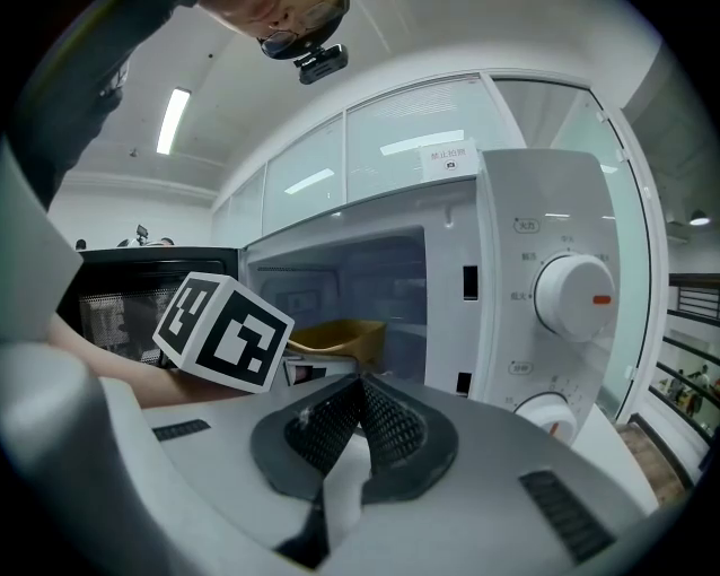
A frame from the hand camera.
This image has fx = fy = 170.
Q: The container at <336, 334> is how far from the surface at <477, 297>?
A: The vector from the surface at <477, 297> to the container at <336, 334> has a length of 27.7 cm.
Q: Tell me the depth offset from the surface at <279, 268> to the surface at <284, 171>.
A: The camera's distance to the surface at <284, 171> is greater than its distance to the surface at <279, 268> by 111.8 cm.
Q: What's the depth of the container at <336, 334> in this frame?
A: The camera's distance to the container at <336, 334> comes out to 33.2 cm.
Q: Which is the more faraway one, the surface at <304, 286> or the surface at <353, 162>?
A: Looking at the surface at <304, 286> and the surface at <353, 162>, the one further back is the surface at <353, 162>.
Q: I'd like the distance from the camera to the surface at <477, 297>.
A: The camera sees the surface at <477, 297> at a depth of 10.1 cm.
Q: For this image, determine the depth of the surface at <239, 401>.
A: The camera's distance to the surface at <239, 401> comes out to 6.4 cm.
